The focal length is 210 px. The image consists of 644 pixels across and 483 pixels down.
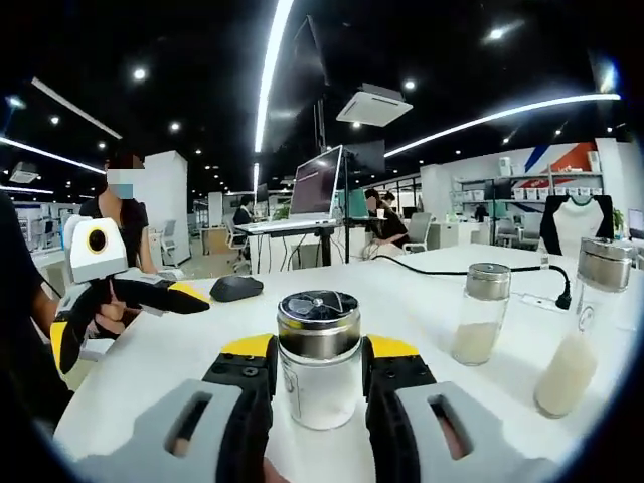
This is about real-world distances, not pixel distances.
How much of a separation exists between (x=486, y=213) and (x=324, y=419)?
546.7 cm

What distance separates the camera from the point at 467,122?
2.60 m

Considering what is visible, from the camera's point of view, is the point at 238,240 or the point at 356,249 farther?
the point at 238,240

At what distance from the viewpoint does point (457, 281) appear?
0.36 m

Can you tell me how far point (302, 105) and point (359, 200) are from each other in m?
1.21

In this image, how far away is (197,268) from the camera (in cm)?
363.5

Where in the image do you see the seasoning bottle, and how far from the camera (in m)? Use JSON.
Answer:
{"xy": [319, 378], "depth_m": 0.090}

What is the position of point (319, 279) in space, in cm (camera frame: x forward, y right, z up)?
(45.8, -0.1, -8.3)

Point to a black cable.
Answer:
(443, 273)

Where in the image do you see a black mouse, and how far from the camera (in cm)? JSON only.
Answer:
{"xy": [237, 288], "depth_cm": 34.1}

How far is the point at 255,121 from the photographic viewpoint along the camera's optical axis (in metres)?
3.55

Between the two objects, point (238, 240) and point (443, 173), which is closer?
point (238, 240)

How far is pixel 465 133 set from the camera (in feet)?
11.50

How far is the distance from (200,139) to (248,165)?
1958 millimetres

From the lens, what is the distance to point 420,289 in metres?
0.35

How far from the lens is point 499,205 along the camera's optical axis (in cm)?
248.1

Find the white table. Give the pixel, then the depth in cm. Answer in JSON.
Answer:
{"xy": [181, 352], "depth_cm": 17.0}

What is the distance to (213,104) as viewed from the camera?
2.71m

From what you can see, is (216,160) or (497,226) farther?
(216,160)

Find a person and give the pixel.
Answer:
(121, 216)

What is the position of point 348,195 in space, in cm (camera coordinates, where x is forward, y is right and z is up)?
(172.9, 23.8, 37.7)

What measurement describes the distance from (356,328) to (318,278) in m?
0.37
